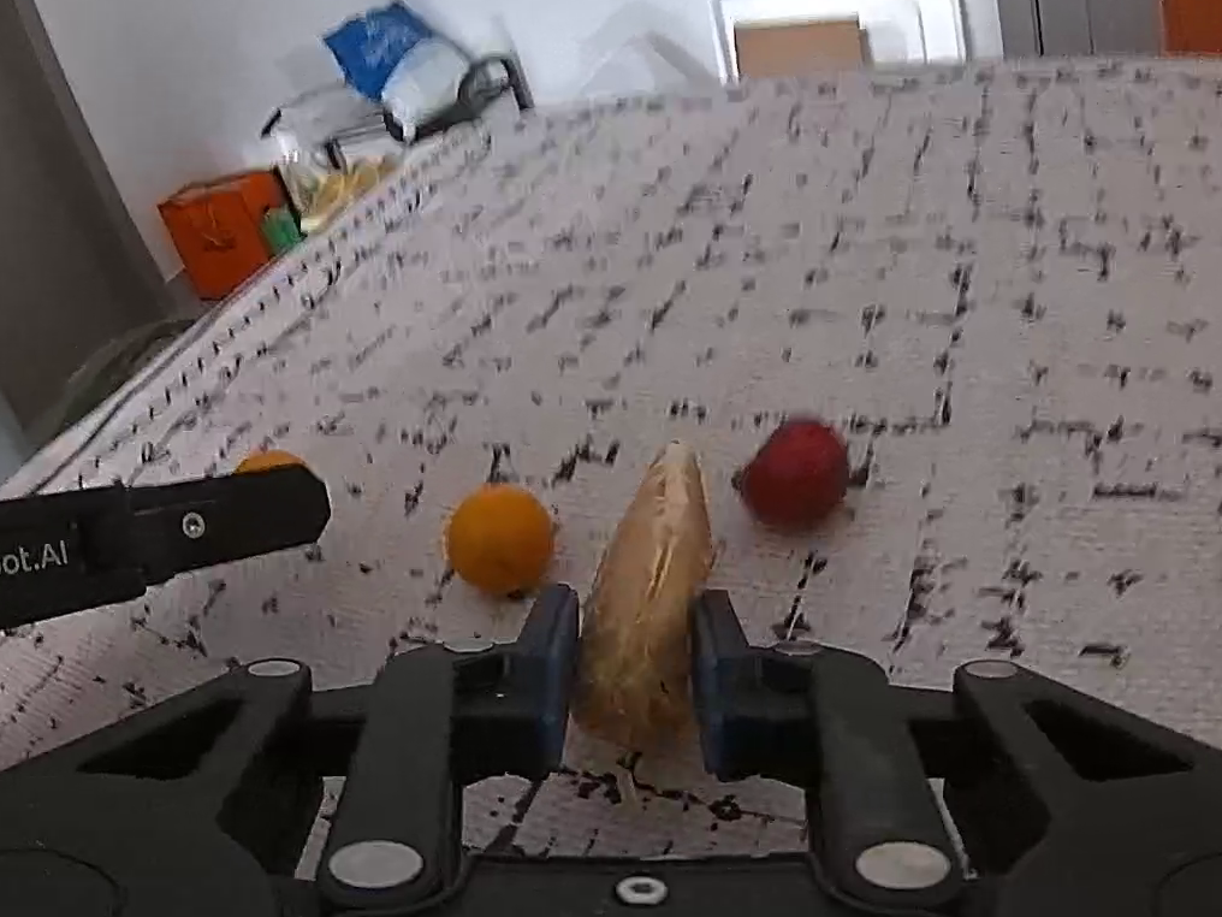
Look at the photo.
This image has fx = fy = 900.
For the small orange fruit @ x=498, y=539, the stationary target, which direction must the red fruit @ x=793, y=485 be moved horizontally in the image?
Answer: Left.
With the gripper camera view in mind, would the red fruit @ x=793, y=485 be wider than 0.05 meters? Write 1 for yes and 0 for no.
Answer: 0
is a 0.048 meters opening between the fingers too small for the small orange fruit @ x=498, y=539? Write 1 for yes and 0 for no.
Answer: 0
